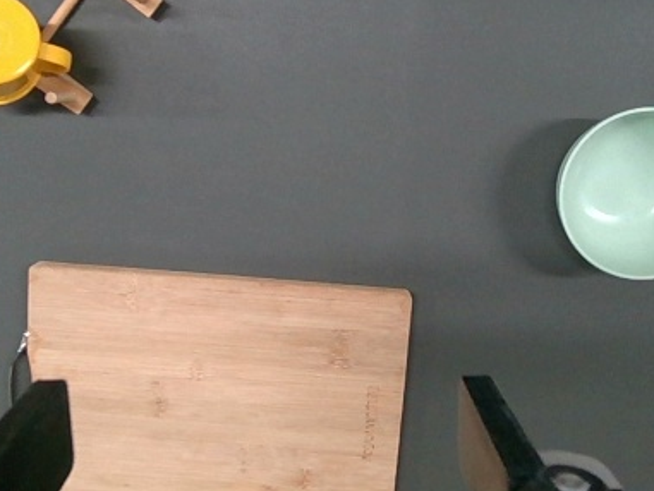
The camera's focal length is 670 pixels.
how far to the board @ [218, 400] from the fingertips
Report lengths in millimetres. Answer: About 449 mm.
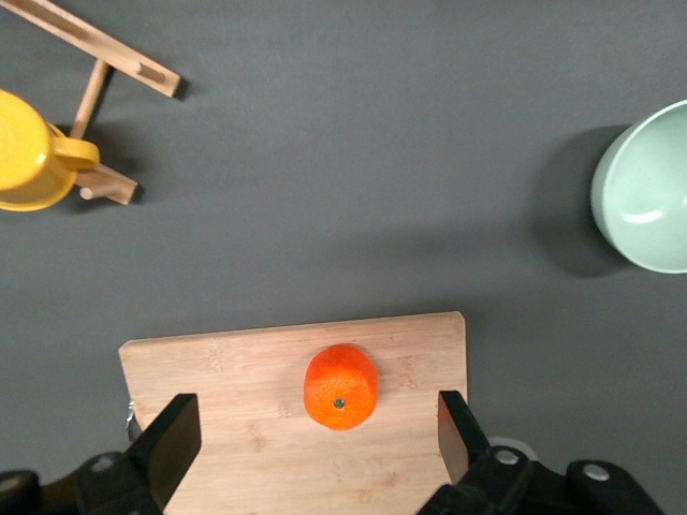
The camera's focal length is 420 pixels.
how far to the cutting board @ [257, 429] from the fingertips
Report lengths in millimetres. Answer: About 289 mm.
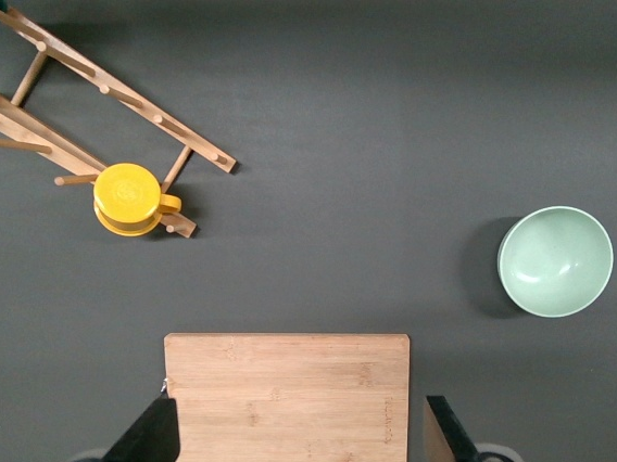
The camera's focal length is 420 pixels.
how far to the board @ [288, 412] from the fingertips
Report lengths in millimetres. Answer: About 442 mm.
